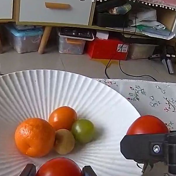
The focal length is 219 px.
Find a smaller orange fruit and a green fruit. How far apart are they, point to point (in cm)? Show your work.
Smaller orange fruit: pixel (63, 118), depth ~ 24.7 cm
Green fruit: pixel (83, 130), depth ~ 23.7 cm
Gap across the image ~ 2.5 cm
Depth gap = 24.7 - 23.7 = 1.0 cm
Total distance = sqrt(gap across the image**2 + depth gap**2) = sqrt(2.5**2 + 1.0**2) = 2.7 cm
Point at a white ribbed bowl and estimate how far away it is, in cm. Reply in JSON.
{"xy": [6, 95], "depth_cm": 26.8}
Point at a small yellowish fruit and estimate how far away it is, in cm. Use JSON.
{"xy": [64, 142], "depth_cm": 22.8}
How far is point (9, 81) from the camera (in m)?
0.279
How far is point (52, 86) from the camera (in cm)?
29.3
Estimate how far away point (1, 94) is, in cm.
26.4
